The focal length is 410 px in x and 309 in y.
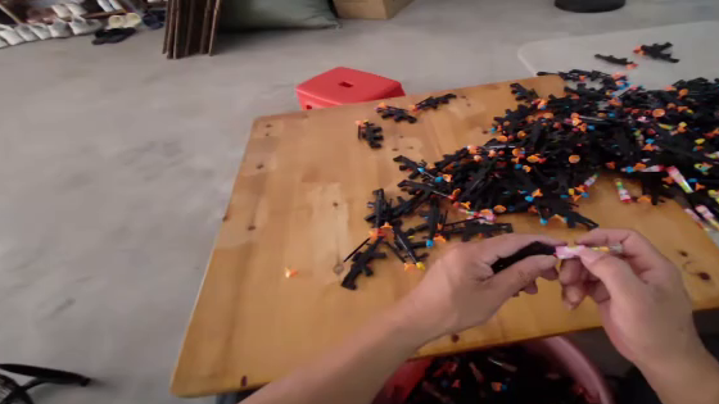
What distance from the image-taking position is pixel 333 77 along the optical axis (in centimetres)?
134.8

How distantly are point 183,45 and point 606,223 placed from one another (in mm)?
2832

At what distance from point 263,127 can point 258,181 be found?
0.210 metres

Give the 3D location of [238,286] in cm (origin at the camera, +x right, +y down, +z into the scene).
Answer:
(-15.9, 15.2, 62.1)

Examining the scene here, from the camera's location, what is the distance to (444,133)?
0.744 metres

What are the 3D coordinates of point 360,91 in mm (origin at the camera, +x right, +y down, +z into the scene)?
(5, -439, 1211)

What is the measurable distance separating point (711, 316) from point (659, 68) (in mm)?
749

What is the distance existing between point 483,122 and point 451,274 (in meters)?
0.529

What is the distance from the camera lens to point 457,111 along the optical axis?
78.8 cm

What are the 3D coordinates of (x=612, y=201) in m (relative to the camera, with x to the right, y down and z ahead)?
(0.369, 0.001, 0.540)

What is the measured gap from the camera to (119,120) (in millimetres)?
2176

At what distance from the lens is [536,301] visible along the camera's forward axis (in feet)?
1.654

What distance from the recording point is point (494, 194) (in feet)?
1.885

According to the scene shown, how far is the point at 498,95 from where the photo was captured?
31.29 inches

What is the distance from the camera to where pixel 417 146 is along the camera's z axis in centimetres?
73.9

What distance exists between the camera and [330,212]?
67.0 centimetres
